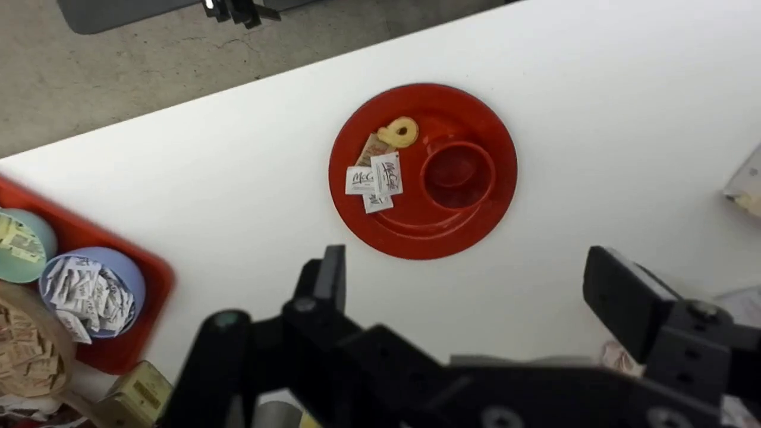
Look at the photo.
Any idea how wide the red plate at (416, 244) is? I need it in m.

0.263 metres

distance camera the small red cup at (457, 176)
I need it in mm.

611 millimetres

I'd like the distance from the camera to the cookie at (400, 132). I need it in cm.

59.4 centimetres

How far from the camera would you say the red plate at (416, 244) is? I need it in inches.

25.7 inches

